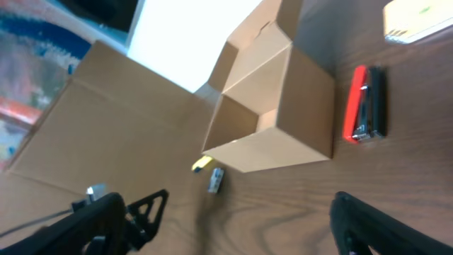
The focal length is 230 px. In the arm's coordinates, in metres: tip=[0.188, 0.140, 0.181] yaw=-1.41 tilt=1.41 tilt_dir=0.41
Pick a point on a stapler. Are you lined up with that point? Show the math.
Stapler: pixel (364, 127)
Going straight down, the gripper lands: below the image
Offset right in the image: about 0.019 m
Offset up in the image: about 0.149 m
Image right, in the arm's axes = (cos(yaw), sin(yaw)) = (cos(-1.41), sin(-1.41)) = (0.160, -0.987)
Image up, in the arm's axes = (-sin(yaw), cos(yaw)) = (0.987, 0.160)
Move = offset right * image right + offset up * image up = 0.019 * (0.160, -0.987) + 0.149 * (0.987, 0.160) = (0.150, 0.005) m
Target = tip + move = (0.188, 0.140) + (0.150, 0.005) = (0.338, 0.145) m
Distance to move = sqrt(0.150^2 + 0.005^2) = 0.150 m
Lined up (within 0.02 m)? 0.150 >= 0.02, so no
